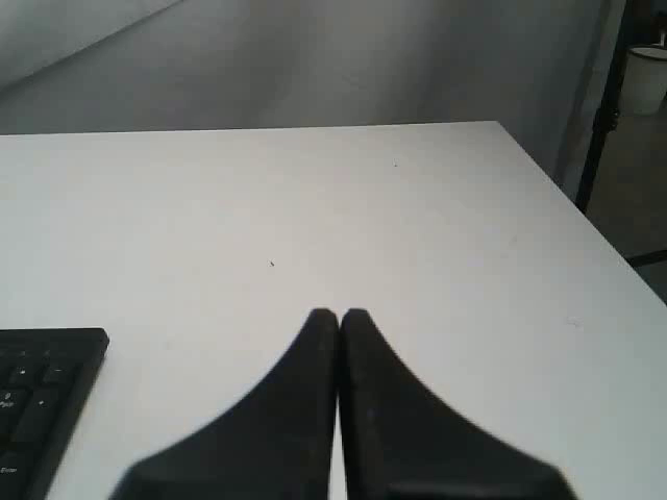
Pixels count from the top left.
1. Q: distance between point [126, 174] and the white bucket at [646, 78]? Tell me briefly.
roughly 213 cm
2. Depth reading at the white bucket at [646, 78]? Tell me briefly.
I'd estimate 201 cm.
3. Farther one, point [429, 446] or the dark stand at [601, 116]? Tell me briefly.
The dark stand at [601, 116] lies farther out.
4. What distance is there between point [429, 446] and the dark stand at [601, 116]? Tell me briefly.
86 cm or so.
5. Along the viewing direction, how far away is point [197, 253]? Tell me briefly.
I'd say 40 cm.
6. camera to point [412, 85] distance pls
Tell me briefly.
Somewhere near 79 cm.
